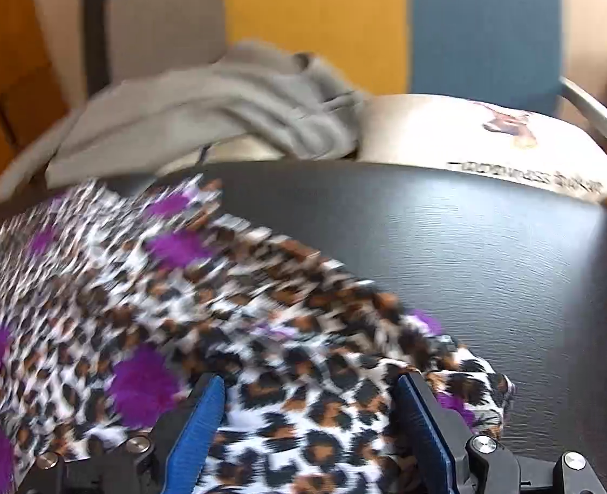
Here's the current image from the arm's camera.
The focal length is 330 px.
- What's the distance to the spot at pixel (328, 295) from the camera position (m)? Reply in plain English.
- Close to 0.143m.
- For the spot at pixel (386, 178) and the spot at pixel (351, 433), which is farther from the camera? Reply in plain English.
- The spot at pixel (386, 178) is deeper.
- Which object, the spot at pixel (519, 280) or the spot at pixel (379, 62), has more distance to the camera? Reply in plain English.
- I'd go with the spot at pixel (379, 62).
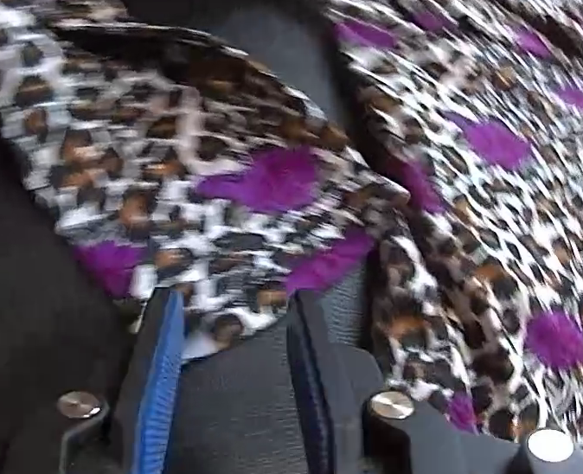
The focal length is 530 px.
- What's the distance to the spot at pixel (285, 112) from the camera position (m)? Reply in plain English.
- Close to 0.179m.
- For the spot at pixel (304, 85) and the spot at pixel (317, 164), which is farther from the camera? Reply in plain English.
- The spot at pixel (304, 85) is deeper.
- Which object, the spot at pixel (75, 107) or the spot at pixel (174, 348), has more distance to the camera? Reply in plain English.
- I'd go with the spot at pixel (75, 107).
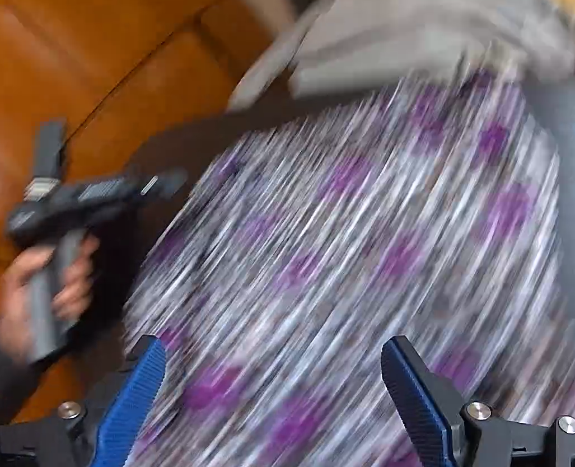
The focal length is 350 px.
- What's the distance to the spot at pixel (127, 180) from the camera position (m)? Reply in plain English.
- Close to 0.303m.
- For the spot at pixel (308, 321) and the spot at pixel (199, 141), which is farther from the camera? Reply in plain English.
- The spot at pixel (199, 141) is deeper.
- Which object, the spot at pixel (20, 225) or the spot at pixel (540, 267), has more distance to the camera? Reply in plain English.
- I'd go with the spot at pixel (20, 225).
